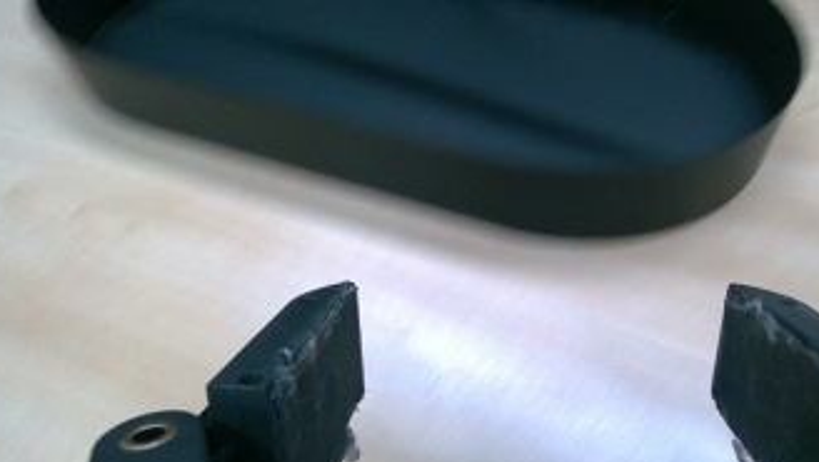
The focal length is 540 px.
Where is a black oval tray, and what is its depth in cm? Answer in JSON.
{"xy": [565, 118], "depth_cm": 20.1}
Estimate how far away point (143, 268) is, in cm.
16.2
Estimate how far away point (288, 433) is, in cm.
6.7
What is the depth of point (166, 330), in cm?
14.9
